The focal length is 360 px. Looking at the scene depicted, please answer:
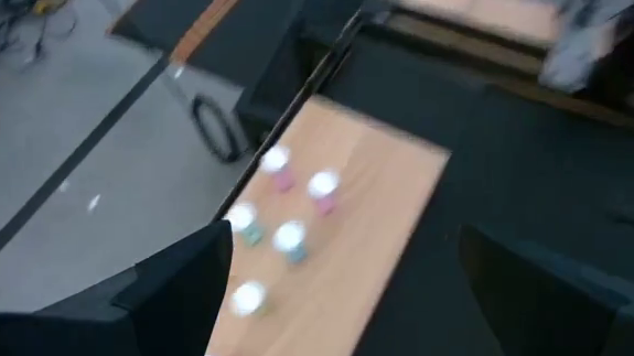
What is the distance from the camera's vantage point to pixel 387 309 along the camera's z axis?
1.332 ft

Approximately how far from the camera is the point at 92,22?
1892mm

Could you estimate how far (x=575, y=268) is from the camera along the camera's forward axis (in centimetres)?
7.2

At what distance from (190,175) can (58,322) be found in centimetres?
148.4

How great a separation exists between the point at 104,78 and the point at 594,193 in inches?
76.33

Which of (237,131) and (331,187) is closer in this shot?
(331,187)

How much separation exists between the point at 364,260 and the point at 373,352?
0.099 metres

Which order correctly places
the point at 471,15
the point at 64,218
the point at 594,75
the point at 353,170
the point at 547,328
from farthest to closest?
the point at 64,218
the point at 471,15
the point at 594,75
the point at 353,170
the point at 547,328

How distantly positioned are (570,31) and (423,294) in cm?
46.5

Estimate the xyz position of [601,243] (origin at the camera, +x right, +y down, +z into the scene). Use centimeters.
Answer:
(33.9, 7.8, 42.8)

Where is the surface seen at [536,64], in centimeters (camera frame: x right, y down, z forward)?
(33.0, -17.1, 53.9)

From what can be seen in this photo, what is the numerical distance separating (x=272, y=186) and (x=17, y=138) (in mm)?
1762

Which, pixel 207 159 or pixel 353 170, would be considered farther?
pixel 207 159

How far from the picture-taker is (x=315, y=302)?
36.7 centimetres

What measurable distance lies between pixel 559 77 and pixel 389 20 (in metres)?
0.267

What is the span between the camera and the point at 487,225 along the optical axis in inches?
17.53

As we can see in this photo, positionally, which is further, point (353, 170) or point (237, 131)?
point (237, 131)

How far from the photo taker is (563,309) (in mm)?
67

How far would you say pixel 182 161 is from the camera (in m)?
1.479

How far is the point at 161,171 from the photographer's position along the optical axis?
57.74 inches

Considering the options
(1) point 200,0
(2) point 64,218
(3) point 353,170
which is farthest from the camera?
(1) point 200,0

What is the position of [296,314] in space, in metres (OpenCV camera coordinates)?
(-0.022, 0.139, 0.362)

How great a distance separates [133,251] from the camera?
1.323 m
